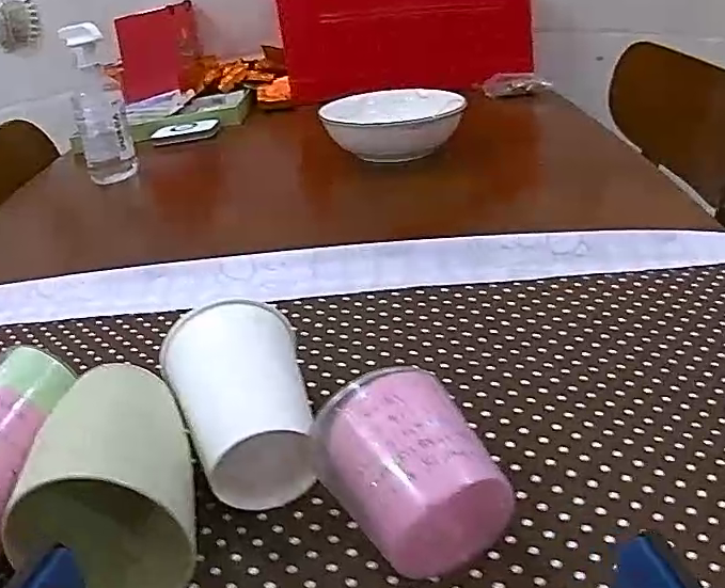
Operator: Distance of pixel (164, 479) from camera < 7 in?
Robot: no
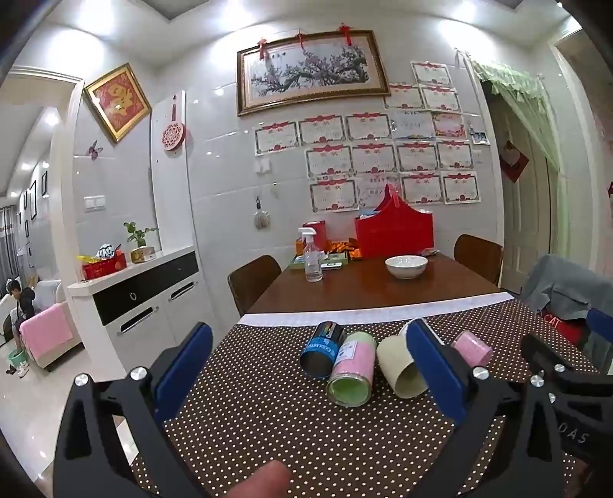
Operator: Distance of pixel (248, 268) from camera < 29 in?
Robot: no
